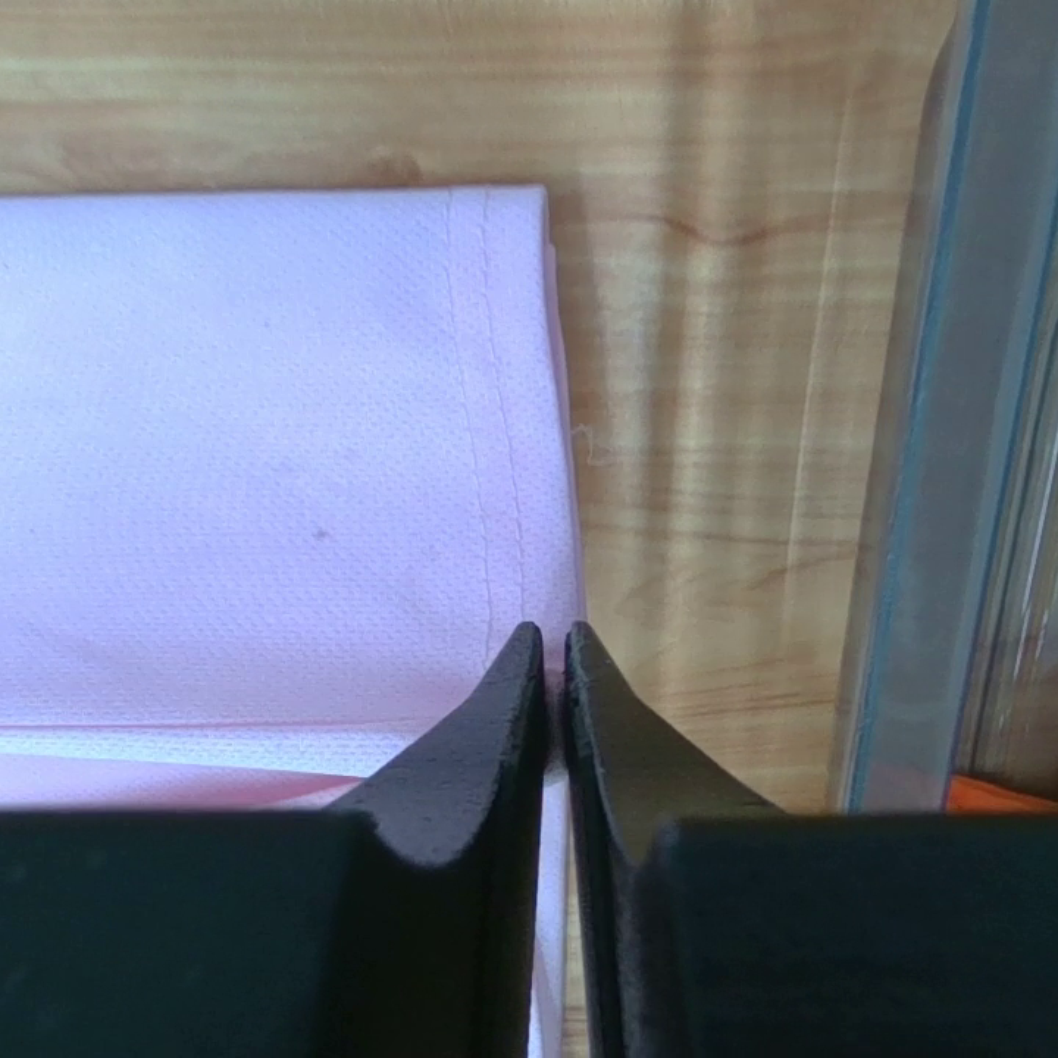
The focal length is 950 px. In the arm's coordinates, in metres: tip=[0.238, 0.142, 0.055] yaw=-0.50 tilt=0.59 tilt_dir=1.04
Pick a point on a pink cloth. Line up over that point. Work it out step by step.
Pink cloth: at (109, 497)
Where the gripper would land: (559, 552)
Error right in the picture ~ -0.087 m
Error up in the picture ~ 0.013 m
Picture right, in the arm's axes = (cos(yaw), sin(yaw)) = (cos(-0.50), sin(-0.50)) = (0.878, -0.479)
Picture up, in the arm's axes = (-sin(yaw), cos(yaw)) = (0.479, 0.878)
Move = error right * picture right + error up * picture up = -0.087 * (0.878, -0.479) + 0.013 * (0.479, 0.878) = (-0.070, 0.053) m
Goal = tip + move = (0.238, 0.142) + (-0.070, 0.053) = (0.168, 0.195) m
Length of the move = sqrt((-0.070)**2 + 0.053**2) = 0.088 m
Lined up to begin with (within 0.02 m)? 0.088 >= 0.02, so no
